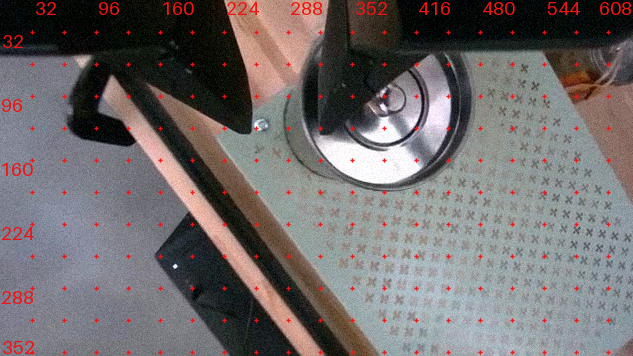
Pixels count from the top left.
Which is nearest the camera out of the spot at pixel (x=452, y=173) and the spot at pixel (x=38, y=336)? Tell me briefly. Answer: Going with the spot at pixel (x=452, y=173).
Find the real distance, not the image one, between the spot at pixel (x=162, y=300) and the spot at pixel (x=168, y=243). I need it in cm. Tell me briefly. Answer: Approximately 57.0cm.
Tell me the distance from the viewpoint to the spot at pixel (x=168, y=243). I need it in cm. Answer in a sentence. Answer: It's 68.6cm away.
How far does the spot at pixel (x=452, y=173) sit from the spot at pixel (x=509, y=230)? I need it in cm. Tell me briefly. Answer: About 6.5cm apart.
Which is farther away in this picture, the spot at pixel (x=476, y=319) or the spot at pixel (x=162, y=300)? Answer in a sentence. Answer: That would be the spot at pixel (x=162, y=300).
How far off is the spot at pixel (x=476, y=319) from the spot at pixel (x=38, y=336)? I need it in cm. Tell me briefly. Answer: approx 143.5cm
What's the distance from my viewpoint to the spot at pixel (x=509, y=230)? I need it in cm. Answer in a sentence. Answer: Its depth is about 24.0cm.
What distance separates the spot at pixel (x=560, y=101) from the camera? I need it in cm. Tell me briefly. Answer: Somewhere near 23.9cm.
